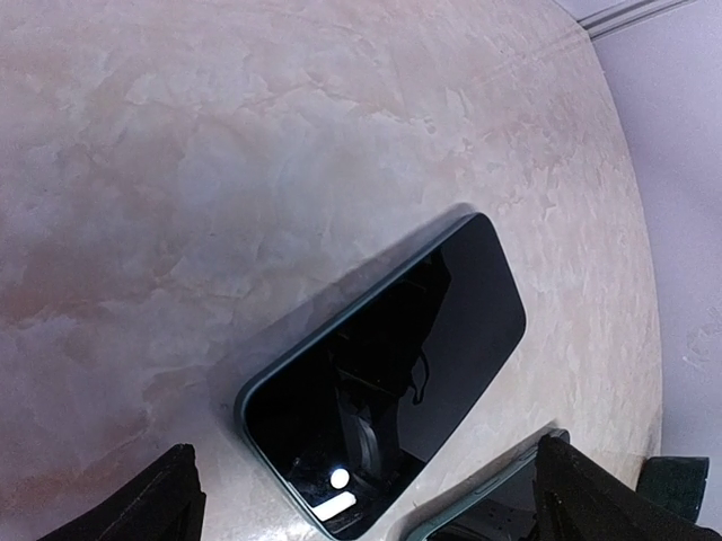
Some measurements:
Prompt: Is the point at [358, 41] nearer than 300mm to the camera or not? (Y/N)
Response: Y

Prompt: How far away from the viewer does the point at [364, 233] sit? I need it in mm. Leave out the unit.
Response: 151

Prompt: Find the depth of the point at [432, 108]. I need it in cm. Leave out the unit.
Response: 18.6

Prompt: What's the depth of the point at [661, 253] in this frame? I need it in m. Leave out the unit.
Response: 0.479

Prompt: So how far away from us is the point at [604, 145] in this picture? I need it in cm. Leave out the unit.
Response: 36.0

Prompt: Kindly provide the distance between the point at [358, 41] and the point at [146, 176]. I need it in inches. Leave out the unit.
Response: 4.5

